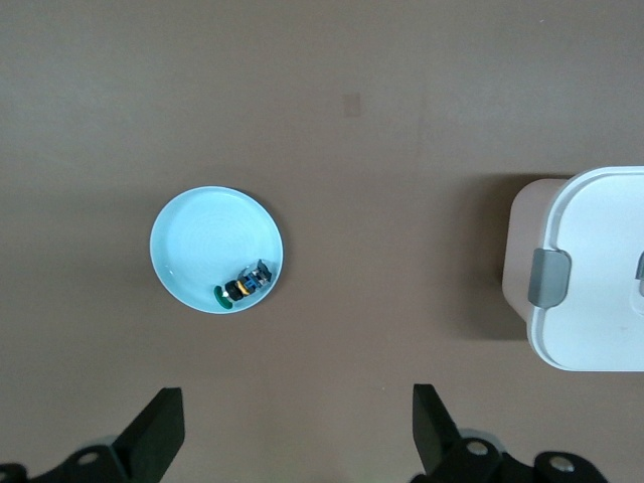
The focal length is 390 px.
the surface at (210, 291) distance from viewpoint (centimeters) ... 57.4
distance camera to the surface at (142, 192) (centimeters) ... 54.2
measured distance the surface at (347, 258) to the surface at (545, 168) (centimeters) ... 30.4
distance camera to the surface at (142, 258) (centimeters) ... 56.5
the surface at (545, 168) distance to camera (centimeters) ... 54.0
